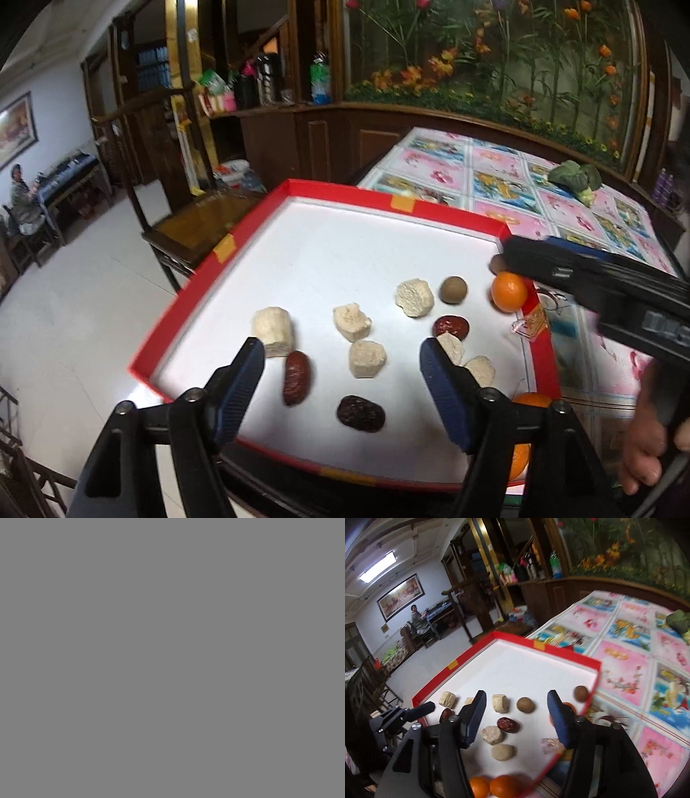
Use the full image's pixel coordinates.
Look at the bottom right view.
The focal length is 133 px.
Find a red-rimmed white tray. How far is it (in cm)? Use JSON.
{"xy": [453, 664], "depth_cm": 26.6}
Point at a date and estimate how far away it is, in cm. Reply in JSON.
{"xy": [508, 725], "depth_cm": 15.1}
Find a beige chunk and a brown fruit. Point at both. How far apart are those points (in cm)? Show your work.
Beige chunk: at (500, 703), depth ≈ 16.8 cm
Brown fruit: at (525, 705), depth ≈ 16.6 cm
Offset in the image plane ≈ 3.3 cm
Depth offset = 16.8 - 16.6 = 0.2 cm
Distance = √(offset in the image plane² + depth offset²) = √(3.3² + 0.2²) = 3.3 cm
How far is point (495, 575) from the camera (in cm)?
178.8
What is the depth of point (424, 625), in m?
2.85
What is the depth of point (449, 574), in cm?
350.2
